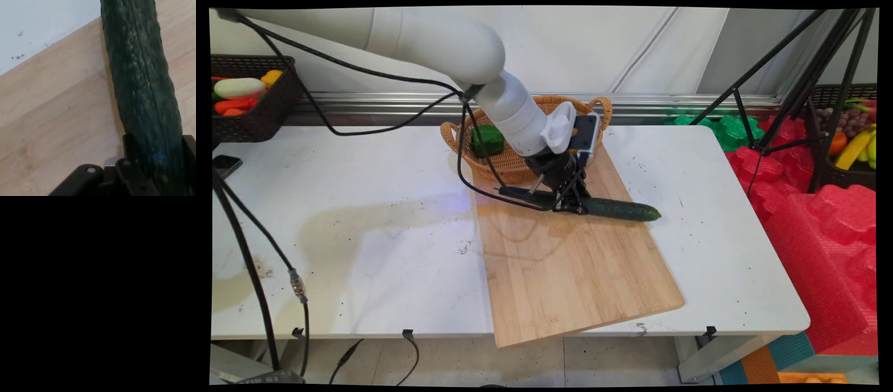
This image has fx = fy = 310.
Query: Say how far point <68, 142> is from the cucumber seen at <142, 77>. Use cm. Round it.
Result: Approx. 12 cm.
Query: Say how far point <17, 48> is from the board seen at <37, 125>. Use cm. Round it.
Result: Approx. 9 cm.
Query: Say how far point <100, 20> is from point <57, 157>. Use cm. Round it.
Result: Approx. 13 cm.
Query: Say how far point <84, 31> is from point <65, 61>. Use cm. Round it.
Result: Approx. 3 cm.
